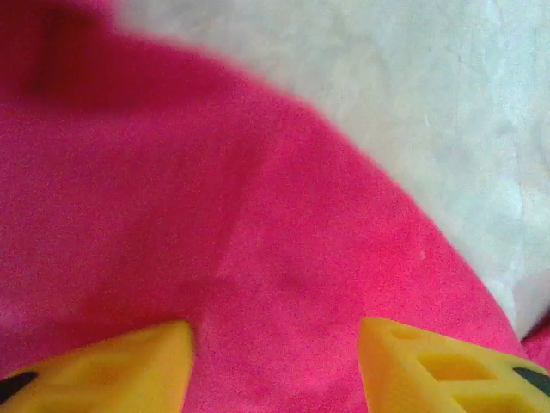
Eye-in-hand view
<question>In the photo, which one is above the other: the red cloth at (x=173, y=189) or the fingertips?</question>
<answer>the red cloth at (x=173, y=189)</answer>
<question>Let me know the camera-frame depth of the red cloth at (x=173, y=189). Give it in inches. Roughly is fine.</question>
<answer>3</answer>
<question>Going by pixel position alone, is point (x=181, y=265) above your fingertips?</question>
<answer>yep</answer>
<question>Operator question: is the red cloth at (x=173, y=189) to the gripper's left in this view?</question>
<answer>yep</answer>
